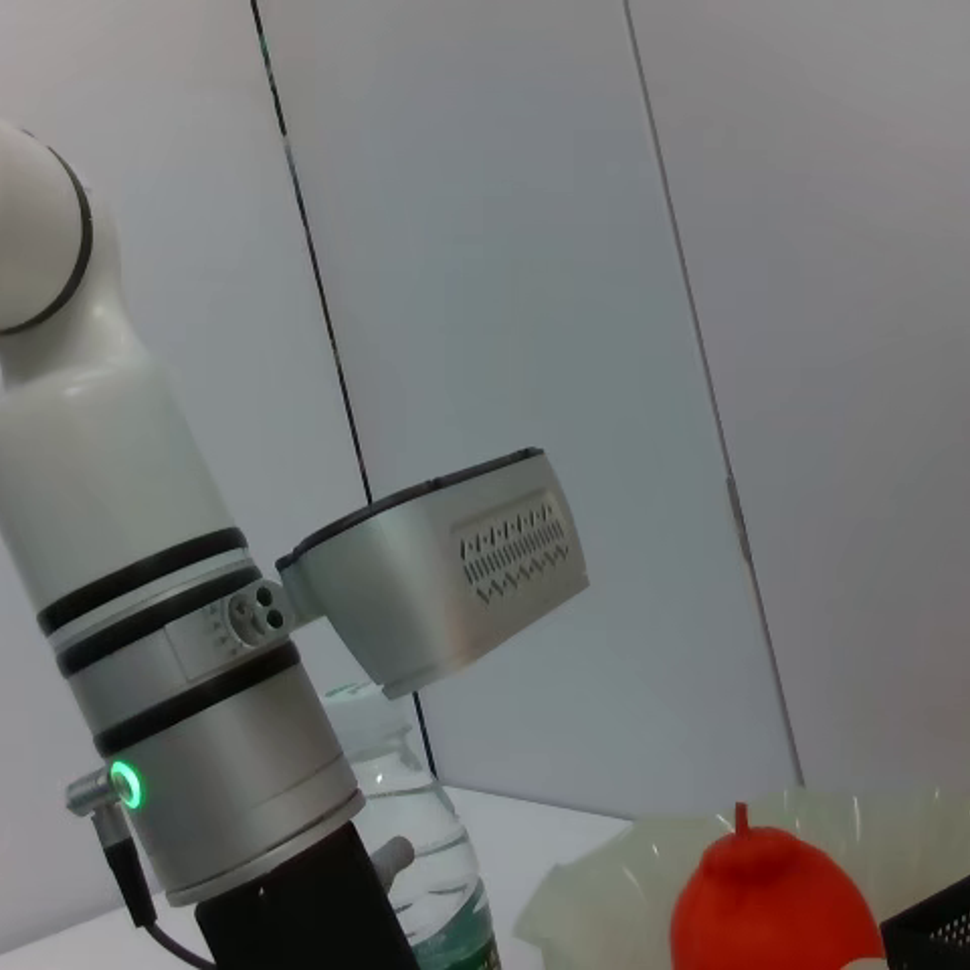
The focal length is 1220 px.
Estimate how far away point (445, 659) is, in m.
0.322
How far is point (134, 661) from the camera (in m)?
0.326
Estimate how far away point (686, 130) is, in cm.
64.4
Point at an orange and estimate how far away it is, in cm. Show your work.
Position in the image: (766, 910)
Edge pixels: (684, 886), (857, 886)
Size in pixels = 857 - 684 = 173 px
Physical size ≈ 7.0 cm
Distance = focal length · physical size / size in pixels = 1220 · 7.0 / 173 = 49.4 cm
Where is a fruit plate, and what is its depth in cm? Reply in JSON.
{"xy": [607, 898], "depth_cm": 56.3}
